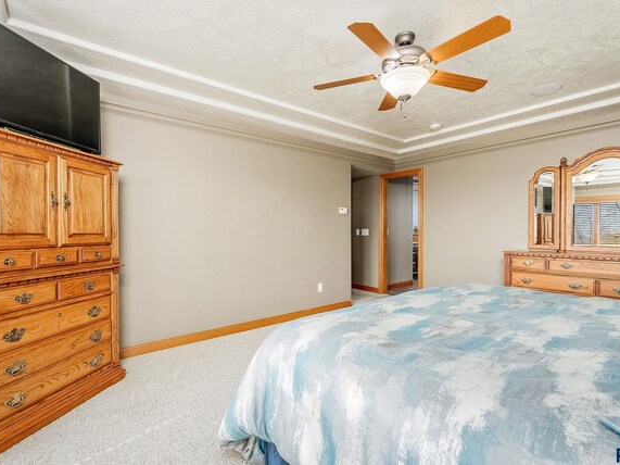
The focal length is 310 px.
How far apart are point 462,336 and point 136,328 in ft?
9.50

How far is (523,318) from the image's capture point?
5.29ft

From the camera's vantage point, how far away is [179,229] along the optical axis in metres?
3.30

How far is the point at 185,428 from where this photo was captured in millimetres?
1894

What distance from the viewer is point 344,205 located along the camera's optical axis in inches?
191

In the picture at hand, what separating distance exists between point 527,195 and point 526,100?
1.28m

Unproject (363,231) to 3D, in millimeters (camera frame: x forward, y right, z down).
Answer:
(6051, 1036, -13)

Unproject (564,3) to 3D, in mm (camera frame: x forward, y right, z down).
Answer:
(1838, 1517, -1364)

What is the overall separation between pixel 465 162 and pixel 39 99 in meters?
4.78

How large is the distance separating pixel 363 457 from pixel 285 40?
2.46 metres

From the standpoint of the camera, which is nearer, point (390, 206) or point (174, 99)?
point (174, 99)

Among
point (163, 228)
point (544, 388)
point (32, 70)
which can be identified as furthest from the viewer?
point (163, 228)

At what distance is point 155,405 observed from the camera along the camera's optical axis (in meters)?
2.14

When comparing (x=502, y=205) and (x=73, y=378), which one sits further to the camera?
(x=502, y=205)

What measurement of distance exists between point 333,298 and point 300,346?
340 cm

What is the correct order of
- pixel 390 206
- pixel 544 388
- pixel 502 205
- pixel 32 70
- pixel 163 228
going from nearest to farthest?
pixel 544 388 → pixel 32 70 → pixel 163 228 → pixel 502 205 → pixel 390 206

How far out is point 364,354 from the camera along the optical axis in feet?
3.88

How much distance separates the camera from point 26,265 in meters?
1.86

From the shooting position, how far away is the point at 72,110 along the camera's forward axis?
2309 millimetres

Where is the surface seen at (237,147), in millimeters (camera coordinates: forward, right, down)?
(3722, -852, -1006)

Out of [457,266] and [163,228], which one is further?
[457,266]

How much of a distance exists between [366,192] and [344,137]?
6.04 feet

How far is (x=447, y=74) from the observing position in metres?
1.91
